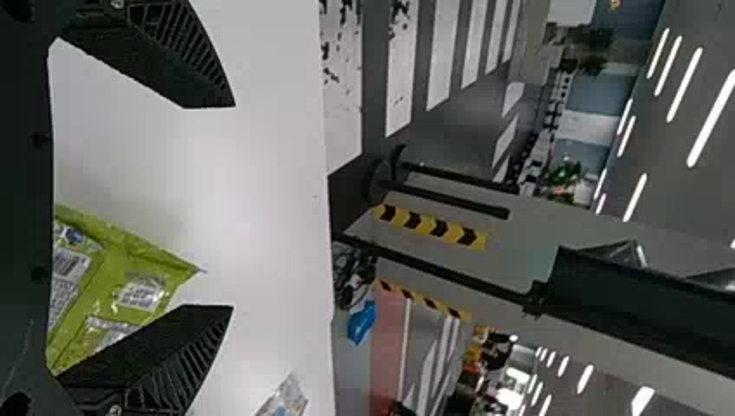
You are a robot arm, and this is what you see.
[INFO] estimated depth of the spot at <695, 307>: 1.30 meters
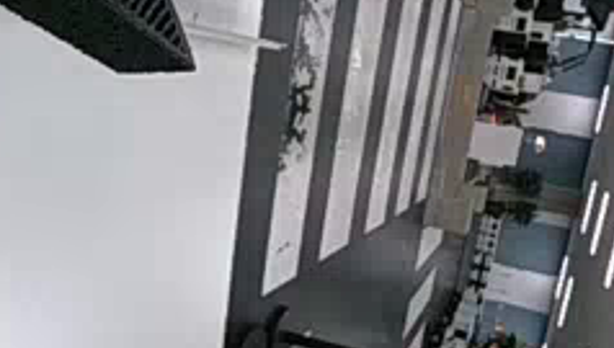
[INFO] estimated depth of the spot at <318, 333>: 3.72 meters
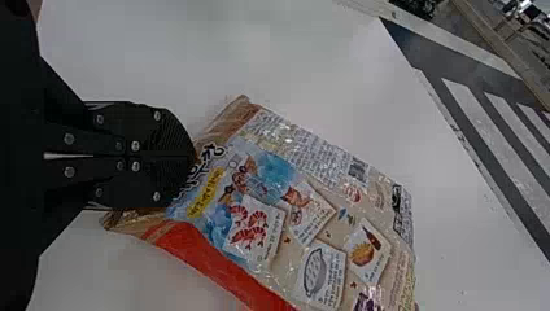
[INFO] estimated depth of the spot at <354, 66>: 0.47 meters
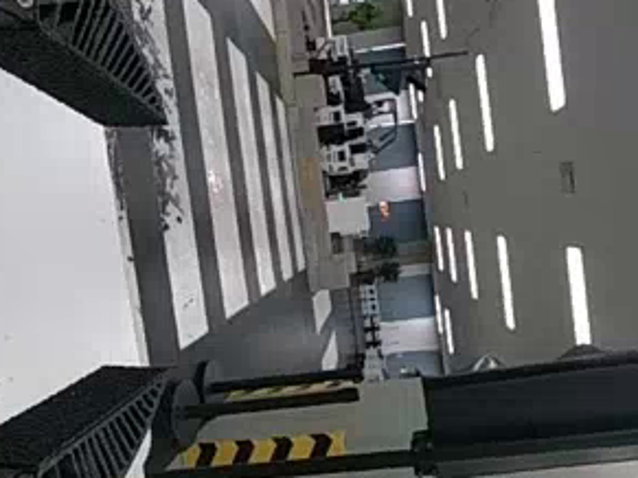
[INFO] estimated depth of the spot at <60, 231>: 0.53 meters
